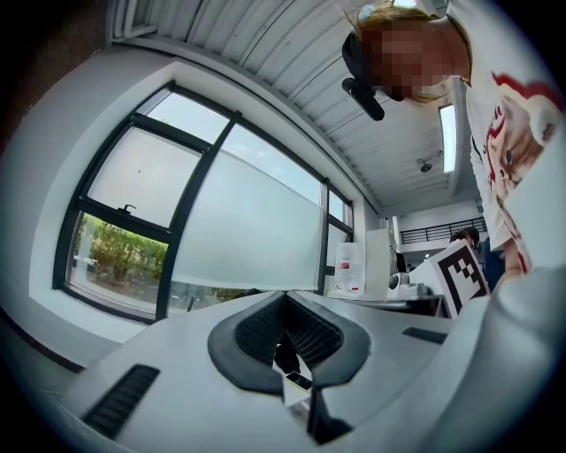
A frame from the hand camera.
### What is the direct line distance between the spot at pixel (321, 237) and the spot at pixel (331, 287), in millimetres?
760 mm

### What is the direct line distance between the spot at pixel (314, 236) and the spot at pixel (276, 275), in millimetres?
788 mm

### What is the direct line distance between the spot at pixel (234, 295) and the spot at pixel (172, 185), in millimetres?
1042 mm

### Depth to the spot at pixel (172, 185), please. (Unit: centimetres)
82.9 cm

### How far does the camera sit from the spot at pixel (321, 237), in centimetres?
187.6 cm

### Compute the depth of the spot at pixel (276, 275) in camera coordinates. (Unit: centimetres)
134.5 cm

